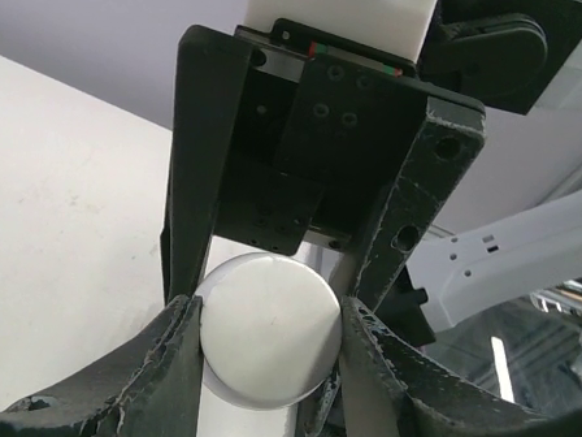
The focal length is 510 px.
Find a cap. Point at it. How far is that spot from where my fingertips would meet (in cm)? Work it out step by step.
Where the fingertips would meet: pixel (273, 308), depth ~ 14.9 cm
Cap: pixel (270, 332), depth ~ 13.7 cm
Forward = object depth - fingertip depth = 13.7 - 14.9 = -1.2 cm
Right of the fingertips ~ -0.1 cm
Down from the fingertips ~ 0.5 cm
Straight-line distance = sqrt(forward**2 + right**2 + down**2) = sqrt((-1.2)**2 + (-0.1)**2 + 0.5**2) = 1.3 cm
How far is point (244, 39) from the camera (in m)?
0.154
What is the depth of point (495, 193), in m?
0.698
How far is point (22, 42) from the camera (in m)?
0.632
